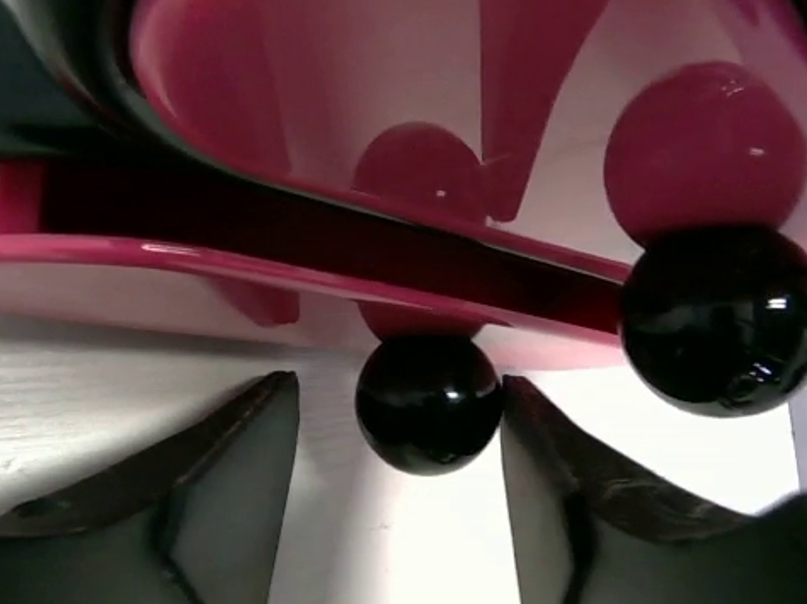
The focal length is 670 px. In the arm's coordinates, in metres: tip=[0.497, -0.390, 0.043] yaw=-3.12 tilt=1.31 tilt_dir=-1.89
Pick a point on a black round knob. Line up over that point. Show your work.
Black round knob: pixel (726, 303)
Spot straight below the gripper: (395, 389)
Offset right in the picture ≈ -0.017 m (measured in the arm's xy plane; from this camera angle, the point appears right of the landing spot)
Offset up in the picture ≈ 0.002 m
Picture right, in the arm's axes = (cos(yaw), sin(yaw)) = (cos(-3.12), sin(-3.12)) = (-1.000, -0.022)
Picture up, in the arm's axes = (-sin(yaw), cos(yaw)) = (0.022, -1.000)
Move = offset right × picture right + offset up × picture up = -0.017 × (-1.000, -0.022) + 0.002 × (0.022, -1.000) = (0.017, -0.002) m
Goal = tip + move = (0.497, -0.390) + (0.017, -0.002) = (0.514, -0.392) m
Distance to move = √(0.017² + (-0.002)²) = 0.017 m
Lined up to begin with (within 0.02 m)? 0.017 < 0.02, so yes
